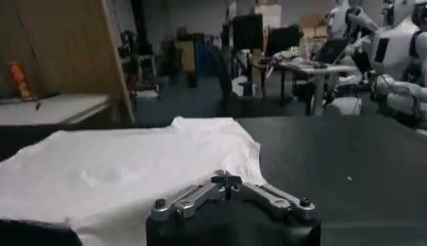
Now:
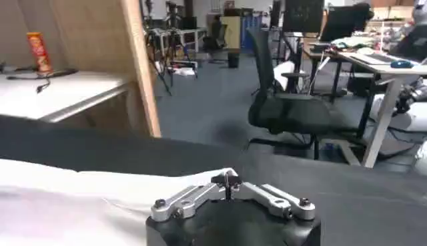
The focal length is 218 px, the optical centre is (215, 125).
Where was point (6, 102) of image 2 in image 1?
[13, 118]
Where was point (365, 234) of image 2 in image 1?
[291, 135]
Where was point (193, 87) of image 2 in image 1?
[158, 107]
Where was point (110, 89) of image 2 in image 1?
[98, 103]
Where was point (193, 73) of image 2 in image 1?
[155, 95]
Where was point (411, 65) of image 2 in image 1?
[327, 66]
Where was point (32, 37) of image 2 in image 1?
[13, 65]
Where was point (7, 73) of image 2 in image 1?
out of view
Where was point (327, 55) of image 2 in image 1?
[271, 66]
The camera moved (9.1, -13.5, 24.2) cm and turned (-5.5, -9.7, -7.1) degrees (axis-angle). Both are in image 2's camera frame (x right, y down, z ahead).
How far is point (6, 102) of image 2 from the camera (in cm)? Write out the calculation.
Same point in image 1: (13, 118)
Lens distortion: small
Without the rotation = (13, 118) rotated by (5.5, 9.7, 7.1) degrees = (74, 79)
Parallax in x = 74 - 6 = 68 px
Pixels from centre = 74 - 215 = -141 px
Depth = (focal length · move right - pixels from centre · move ahead) / parallax = (218 · 9.1 - (-141) · 24.2) / 68 = (1983.8 - (-3412.2)) / 68 = 5396 / 68 = 79.4 cm
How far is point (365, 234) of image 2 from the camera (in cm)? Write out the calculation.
Same point in image 1: (291, 135)
Lens distortion: small
Without the rotation = (291, 135) rotated by (5.5, 9.7, 7.1) degrees = (334, 126)
Parallax in y = 126 - 234 = -108 px
Pixels from centre = 126 - 125 = 1 px
Depth = (focal length · move down - pixels from centre · move ahead) / parallax = (218 · (-13.5) - 1 · 24.2) / (-108) = (-2943 - 24.2) / (-108) = -2967.2 / (-108) = 27.5 cm
